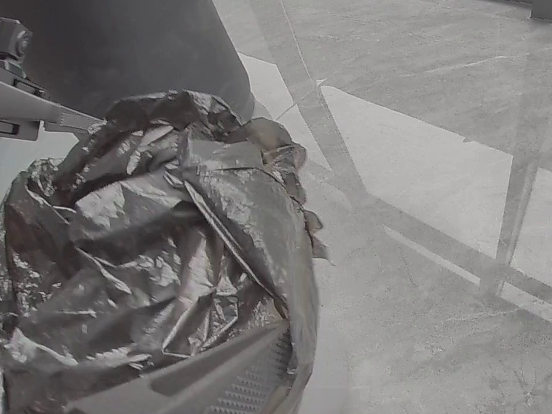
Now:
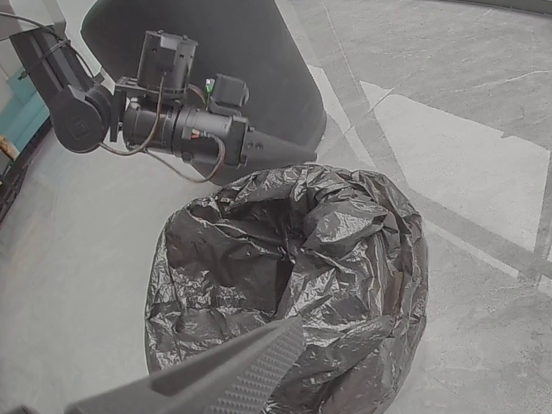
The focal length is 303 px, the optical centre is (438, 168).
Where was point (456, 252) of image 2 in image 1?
[393, 269]
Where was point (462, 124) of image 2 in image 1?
[409, 112]
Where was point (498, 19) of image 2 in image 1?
[459, 5]
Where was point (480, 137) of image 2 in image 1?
[430, 127]
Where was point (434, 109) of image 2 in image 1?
[378, 96]
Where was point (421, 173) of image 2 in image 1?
[355, 169]
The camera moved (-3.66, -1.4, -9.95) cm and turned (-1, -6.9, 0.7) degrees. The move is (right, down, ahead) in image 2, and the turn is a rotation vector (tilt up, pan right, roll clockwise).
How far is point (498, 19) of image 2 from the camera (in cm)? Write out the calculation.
Same point in image 1: (459, 5)
Lens distortion: too large to triangulate
Estimated depth ~ 85.5 cm
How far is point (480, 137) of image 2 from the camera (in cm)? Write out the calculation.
Same point in image 1: (430, 127)
Lens distortion: small
Without the rotation = (430, 127) rotated by (1, 6.9, -0.7) degrees = (466, 121)
Shift in y = 121 - 137 = -16 px
Pixels from centre = 121 - 168 = -47 px
Depth = (focal length * move down - pixels from centre * move ahead) / shift = (303 * (-1.4) - (-47) * (-9.95)) / (-16) = (-424.2 - 467.65) / (-16) = -891.85 / (-16) = 55.7 cm
